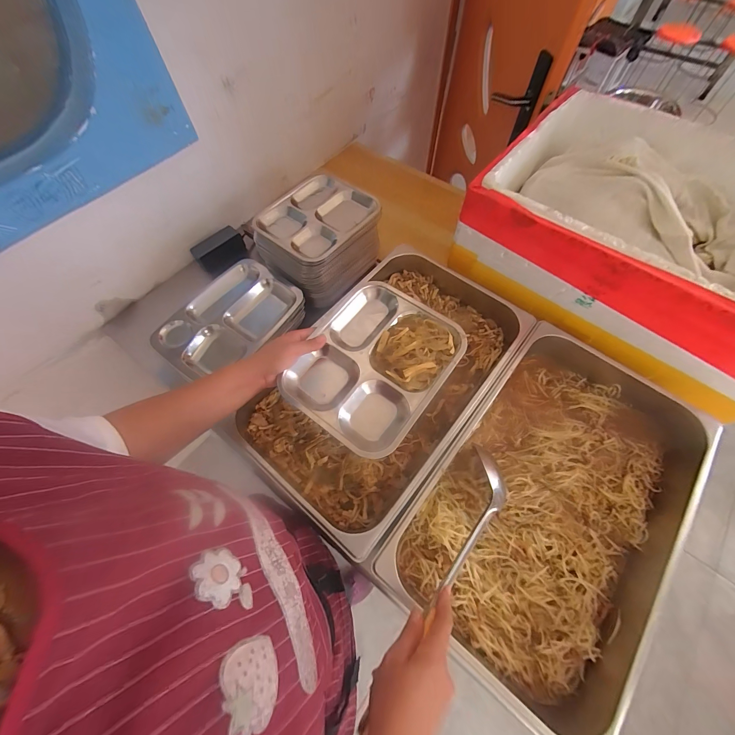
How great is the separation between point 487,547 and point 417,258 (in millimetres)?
555

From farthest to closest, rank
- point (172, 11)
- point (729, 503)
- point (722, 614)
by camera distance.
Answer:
point (729, 503) > point (722, 614) > point (172, 11)

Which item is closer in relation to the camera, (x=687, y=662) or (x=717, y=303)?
(x=717, y=303)

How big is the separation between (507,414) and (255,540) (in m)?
0.492

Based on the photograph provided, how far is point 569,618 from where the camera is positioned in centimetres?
43.9

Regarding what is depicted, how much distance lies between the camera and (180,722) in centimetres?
14.8

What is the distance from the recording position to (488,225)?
56.8 cm

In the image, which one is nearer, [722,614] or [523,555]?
[523,555]

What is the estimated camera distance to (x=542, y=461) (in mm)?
543

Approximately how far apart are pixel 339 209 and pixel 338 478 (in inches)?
23.46

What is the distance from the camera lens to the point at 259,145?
83.8 cm

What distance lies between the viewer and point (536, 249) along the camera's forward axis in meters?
0.542

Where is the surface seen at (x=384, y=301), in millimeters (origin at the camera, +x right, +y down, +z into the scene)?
(28, -112, 528)

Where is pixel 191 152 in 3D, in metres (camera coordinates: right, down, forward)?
(-0.386, -0.471, 0.686)

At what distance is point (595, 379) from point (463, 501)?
14.03 inches

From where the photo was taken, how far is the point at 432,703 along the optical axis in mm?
278

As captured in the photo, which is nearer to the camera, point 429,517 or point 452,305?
point 429,517

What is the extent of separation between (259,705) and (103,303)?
0.889 m

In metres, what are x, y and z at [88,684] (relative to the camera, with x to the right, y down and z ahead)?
(-0.122, 0.139, 0.137)

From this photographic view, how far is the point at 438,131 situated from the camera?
56.58 inches

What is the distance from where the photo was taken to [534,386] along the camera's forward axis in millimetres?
612

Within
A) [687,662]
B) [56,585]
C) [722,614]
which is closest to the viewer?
[56,585]

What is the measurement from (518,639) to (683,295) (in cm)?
53.6
